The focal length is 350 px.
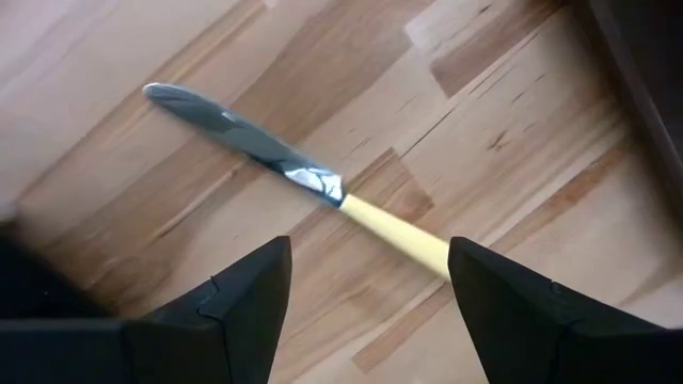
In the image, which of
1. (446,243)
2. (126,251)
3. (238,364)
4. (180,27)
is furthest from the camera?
(446,243)

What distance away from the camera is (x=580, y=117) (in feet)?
0.657

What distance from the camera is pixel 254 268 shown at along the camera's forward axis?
0.081 metres

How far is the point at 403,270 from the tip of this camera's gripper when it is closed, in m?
0.103

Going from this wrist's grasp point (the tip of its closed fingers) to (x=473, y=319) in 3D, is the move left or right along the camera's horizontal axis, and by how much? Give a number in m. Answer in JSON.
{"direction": "right", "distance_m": 0.024}

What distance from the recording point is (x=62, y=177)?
164mm

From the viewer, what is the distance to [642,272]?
23.6cm

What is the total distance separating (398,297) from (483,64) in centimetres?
14.1

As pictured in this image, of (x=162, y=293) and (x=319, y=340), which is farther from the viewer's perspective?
(x=319, y=340)

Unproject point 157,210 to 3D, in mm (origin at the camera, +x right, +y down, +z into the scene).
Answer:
(-95, 8, 174)

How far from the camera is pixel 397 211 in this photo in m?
0.196

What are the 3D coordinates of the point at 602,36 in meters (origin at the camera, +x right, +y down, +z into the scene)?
(0.131, -0.080, 0.173)

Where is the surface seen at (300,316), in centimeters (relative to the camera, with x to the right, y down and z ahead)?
(-2.6, 7.1, 20.2)

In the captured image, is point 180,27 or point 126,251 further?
point 126,251

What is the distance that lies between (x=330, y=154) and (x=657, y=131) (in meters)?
0.181

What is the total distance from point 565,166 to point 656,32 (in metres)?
0.086

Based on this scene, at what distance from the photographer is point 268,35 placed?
163 millimetres

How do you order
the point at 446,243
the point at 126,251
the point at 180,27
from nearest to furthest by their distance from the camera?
the point at 180,27 < the point at 126,251 < the point at 446,243

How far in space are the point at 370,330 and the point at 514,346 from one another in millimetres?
148

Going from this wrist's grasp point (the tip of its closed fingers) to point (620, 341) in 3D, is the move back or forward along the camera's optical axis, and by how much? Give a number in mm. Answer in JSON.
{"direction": "back", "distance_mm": 60}

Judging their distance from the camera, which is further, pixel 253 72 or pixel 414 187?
pixel 414 187

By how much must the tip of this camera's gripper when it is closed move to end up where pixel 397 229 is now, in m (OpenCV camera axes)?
(0.019, 0.000, 0.082)

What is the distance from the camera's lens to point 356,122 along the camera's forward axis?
0.180 m

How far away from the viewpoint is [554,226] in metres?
0.216

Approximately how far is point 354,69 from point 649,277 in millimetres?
249

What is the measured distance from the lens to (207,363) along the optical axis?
0.054 m
